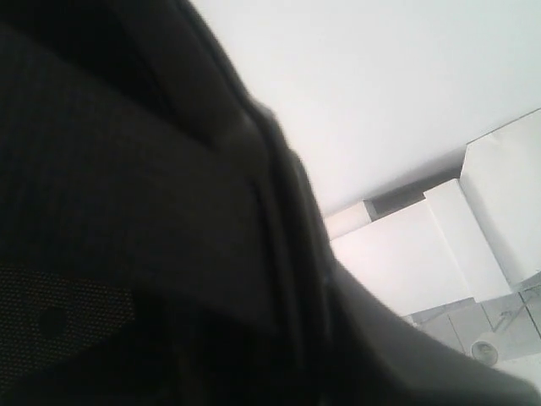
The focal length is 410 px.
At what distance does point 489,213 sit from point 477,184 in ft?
0.405

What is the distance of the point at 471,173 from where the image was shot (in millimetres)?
1715

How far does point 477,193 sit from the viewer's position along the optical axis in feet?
5.562

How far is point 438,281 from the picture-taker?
1.733 meters

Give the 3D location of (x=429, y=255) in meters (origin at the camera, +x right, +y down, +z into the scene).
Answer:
(0.677, 0.302, 1.763)

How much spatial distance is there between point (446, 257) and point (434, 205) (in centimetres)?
22.2

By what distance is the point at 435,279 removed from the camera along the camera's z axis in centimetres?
174.0

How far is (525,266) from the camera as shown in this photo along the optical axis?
5.166 ft

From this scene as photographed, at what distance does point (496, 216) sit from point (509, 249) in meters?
0.132

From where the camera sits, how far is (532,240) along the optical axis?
1.571 meters

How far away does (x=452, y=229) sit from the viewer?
172.8 cm

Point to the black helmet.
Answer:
(128,212)

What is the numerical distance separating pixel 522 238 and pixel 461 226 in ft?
0.701

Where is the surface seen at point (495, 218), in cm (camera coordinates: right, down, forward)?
(89.0, 13.5, 164.8)

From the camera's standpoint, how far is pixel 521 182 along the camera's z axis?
5.292 feet
